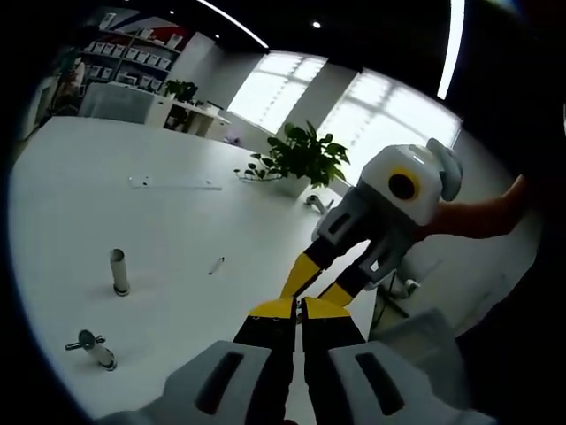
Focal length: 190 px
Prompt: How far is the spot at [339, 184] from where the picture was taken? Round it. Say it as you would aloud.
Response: two hundred fifty centimetres

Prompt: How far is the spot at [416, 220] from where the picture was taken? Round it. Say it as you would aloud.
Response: thirteen centimetres

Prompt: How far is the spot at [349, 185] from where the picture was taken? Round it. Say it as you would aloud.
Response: two hundred forty-three centimetres

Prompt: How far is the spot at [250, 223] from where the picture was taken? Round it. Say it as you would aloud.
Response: forty-nine centimetres

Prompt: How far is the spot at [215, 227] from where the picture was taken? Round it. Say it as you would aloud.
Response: thirty-nine centimetres

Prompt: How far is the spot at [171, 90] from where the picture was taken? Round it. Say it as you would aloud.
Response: one hundred ninety-nine centimetres

